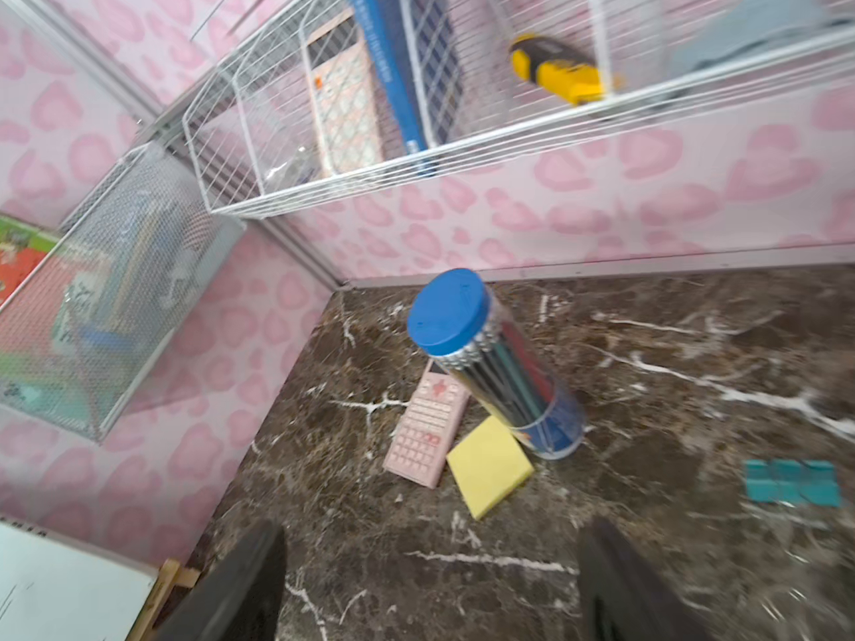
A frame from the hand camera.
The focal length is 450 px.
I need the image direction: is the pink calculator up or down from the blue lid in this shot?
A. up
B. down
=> B.
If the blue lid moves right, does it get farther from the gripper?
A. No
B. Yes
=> B.
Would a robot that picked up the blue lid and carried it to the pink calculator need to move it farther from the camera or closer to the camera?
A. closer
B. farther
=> B.
